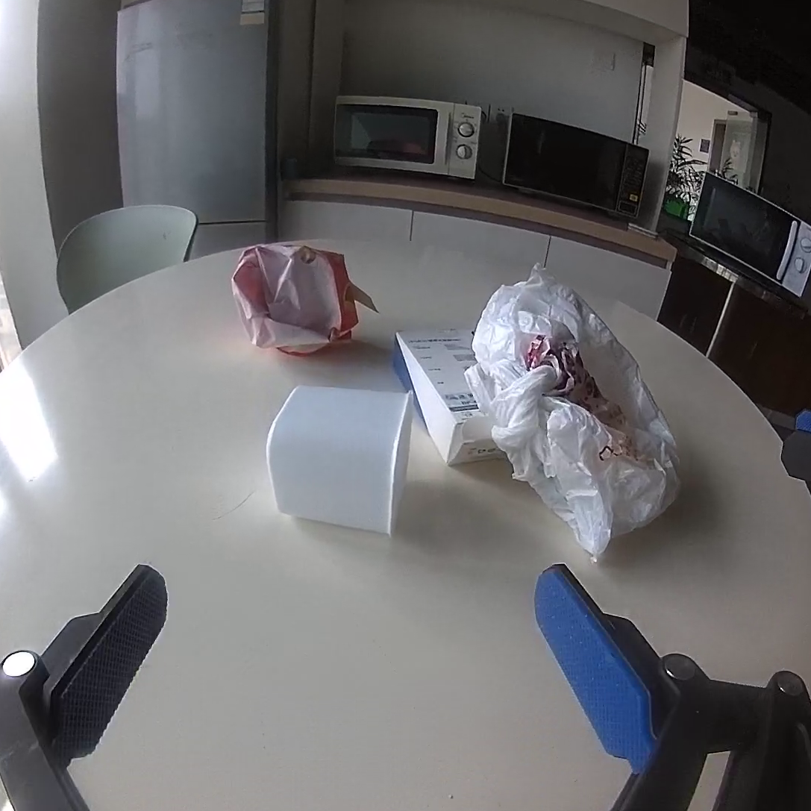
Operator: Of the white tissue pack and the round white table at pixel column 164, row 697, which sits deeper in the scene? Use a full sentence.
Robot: Out of the white tissue pack and the round white table, the one further from the camera is the white tissue pack.
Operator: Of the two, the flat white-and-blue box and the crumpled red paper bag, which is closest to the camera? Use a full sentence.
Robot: For the flat white-and-blue box versus the crumpled red paper bag, closer to the camera is the flat white-and-blue box.
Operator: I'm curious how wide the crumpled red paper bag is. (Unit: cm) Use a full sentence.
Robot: The crumpled red paper bag is approximately 8.8 cm in width.
